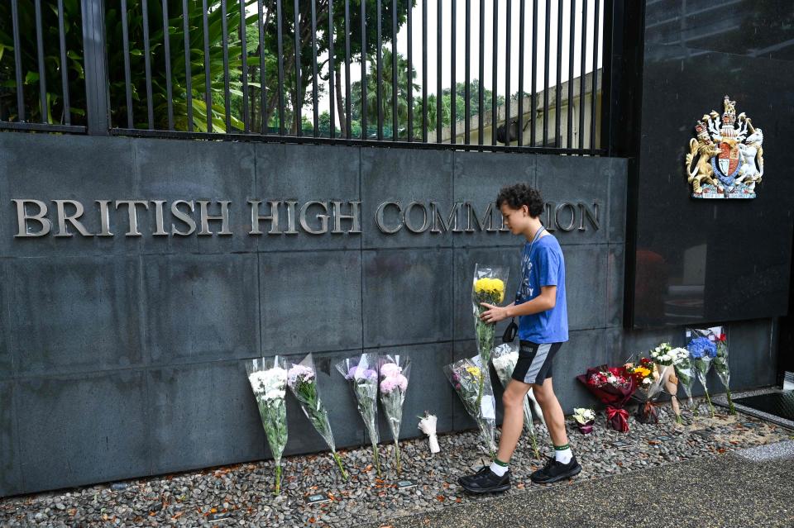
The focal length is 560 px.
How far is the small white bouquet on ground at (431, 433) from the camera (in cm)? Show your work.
Edge pixels: (426, 411), (431, 453)
Real span ≈ 31.0 cm
Apparent span = √((431 - 426)² + (453 - 411)²) = 42 px
Depth = focal length · real span / apparent span = 560 · 31.0 / 42 = 413.3 cm
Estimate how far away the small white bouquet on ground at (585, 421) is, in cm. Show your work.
Edge pixels: (584, 408), (584, 434)
Real span ≈ 20.8 cm
Apparent span = 434 - 408 = 26 px
Depth = focal length · real span / apparent span = 560 · 20.8 / 26 = 448.0 cm
